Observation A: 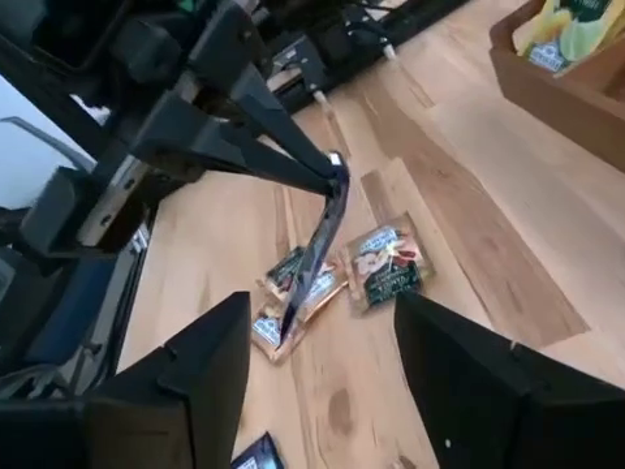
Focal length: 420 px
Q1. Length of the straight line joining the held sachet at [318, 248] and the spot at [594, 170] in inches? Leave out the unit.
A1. 8.9

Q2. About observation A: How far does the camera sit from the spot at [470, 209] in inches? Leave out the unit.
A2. 13.0

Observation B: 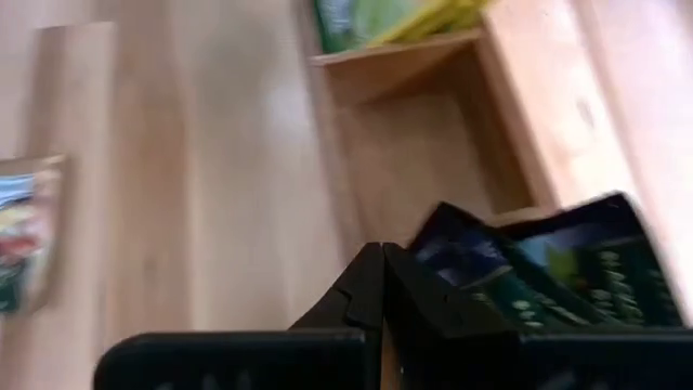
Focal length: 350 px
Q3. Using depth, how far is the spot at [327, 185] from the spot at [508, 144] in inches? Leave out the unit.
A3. 3.3

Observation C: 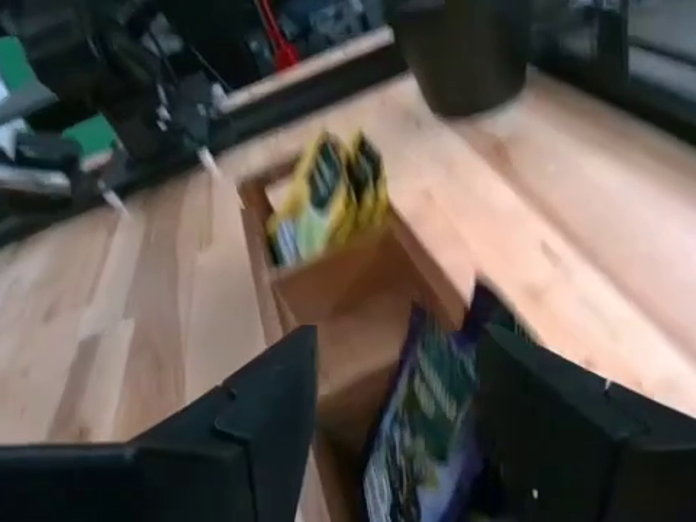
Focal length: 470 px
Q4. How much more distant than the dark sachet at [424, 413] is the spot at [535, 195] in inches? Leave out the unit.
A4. 5.3

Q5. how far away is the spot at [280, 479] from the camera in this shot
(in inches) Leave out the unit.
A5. 2.9

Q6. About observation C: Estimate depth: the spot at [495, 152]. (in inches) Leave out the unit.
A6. 13.2

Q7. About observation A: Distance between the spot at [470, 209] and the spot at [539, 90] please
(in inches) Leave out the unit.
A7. 4.0

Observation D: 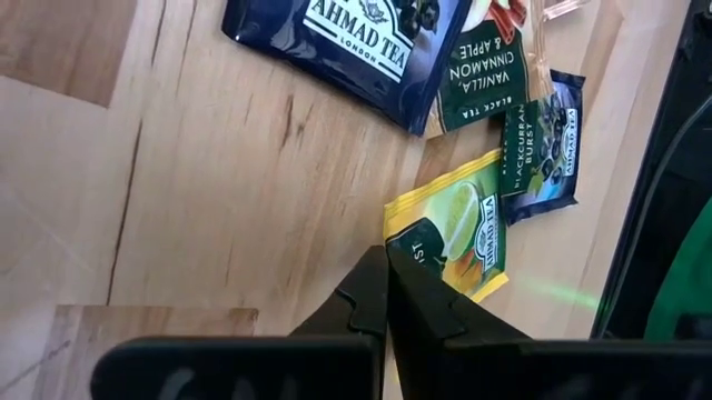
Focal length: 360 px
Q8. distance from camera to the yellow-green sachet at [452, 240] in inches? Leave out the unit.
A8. 5.2

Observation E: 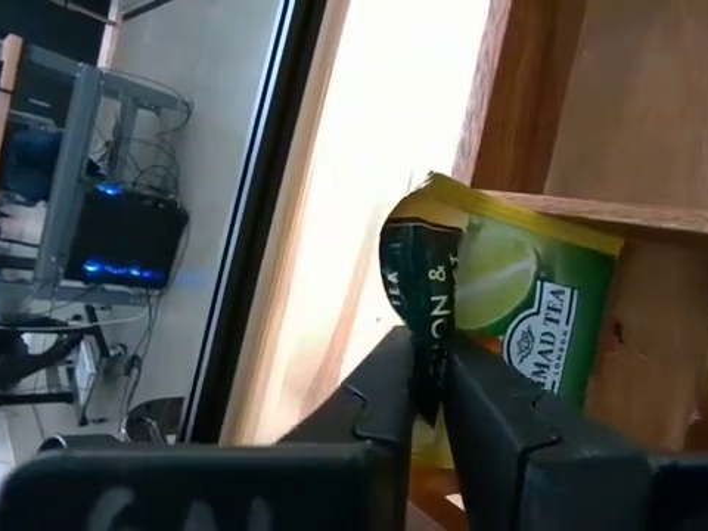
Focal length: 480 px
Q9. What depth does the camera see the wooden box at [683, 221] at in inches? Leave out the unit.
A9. 3.5

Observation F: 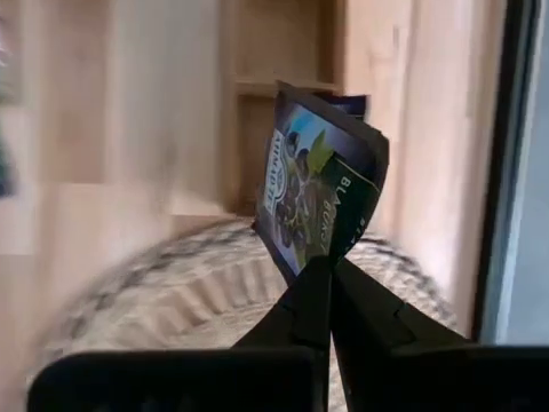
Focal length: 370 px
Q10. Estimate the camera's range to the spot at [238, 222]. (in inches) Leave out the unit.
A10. 11.1

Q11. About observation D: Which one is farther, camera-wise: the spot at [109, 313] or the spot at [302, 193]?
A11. spot at [302, 193]

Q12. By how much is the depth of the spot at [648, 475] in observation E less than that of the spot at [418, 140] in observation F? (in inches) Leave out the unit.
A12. 10.9

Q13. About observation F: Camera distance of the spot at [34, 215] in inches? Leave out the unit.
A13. 9.9

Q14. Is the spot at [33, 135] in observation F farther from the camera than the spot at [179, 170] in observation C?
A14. No

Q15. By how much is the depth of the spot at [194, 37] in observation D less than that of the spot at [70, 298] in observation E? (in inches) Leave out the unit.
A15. 97.0

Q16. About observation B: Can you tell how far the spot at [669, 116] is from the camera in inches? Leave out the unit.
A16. 7.3

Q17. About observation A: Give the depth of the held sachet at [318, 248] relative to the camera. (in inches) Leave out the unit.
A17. 7.0

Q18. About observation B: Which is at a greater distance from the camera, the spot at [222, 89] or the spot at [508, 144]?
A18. spot at [222, 89]

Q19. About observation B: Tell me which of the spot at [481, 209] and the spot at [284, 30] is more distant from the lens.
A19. spot at [284, 30]

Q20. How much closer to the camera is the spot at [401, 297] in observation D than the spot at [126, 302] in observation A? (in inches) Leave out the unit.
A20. 17.1

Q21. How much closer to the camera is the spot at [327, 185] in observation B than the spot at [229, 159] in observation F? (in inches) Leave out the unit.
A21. 2.2

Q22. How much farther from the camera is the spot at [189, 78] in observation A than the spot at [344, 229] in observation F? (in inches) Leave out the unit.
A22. 2.5

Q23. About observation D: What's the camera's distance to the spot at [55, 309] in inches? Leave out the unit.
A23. 2.7

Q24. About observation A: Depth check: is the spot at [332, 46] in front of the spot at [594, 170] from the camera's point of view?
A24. No

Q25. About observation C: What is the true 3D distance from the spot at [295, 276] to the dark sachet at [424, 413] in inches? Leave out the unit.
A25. 4.3

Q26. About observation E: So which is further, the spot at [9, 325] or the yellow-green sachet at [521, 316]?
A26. spot at [9, 325]

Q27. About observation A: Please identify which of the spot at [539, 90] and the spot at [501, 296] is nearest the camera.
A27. spot at [501, 296]

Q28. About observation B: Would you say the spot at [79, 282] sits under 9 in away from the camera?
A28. Yes

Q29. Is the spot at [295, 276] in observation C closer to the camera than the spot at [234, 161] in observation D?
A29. No

